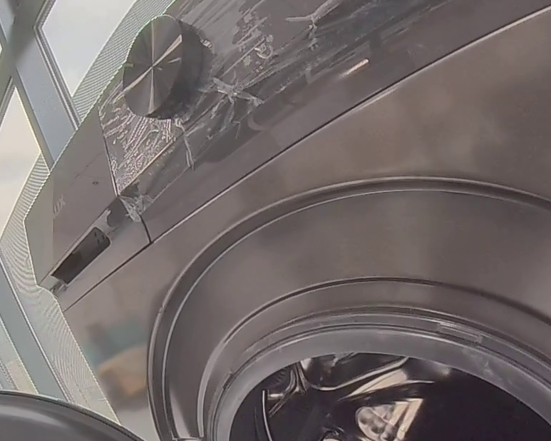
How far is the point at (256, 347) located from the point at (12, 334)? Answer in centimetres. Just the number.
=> 263.5
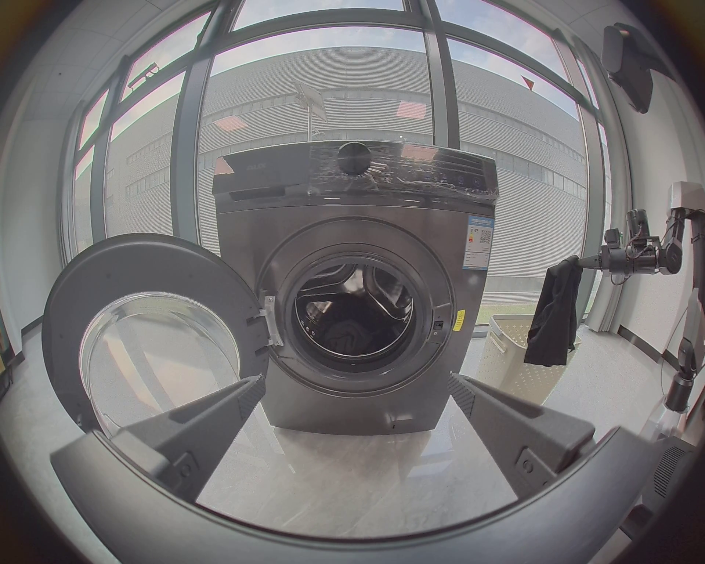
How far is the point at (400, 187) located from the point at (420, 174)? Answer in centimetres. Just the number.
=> 4.6
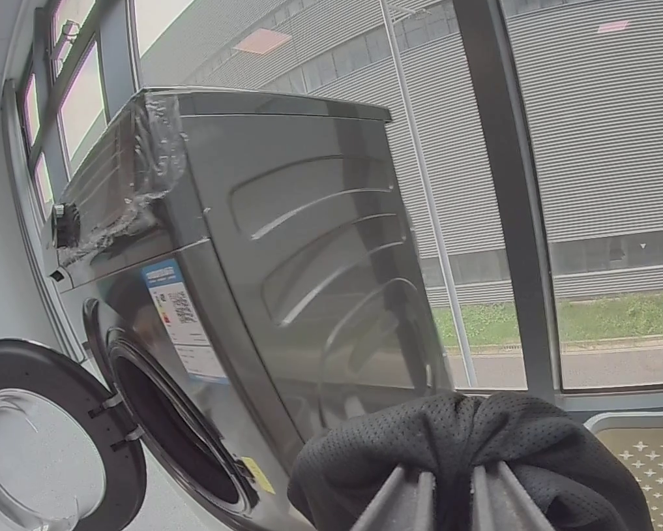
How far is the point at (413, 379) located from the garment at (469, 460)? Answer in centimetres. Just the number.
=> 45.5
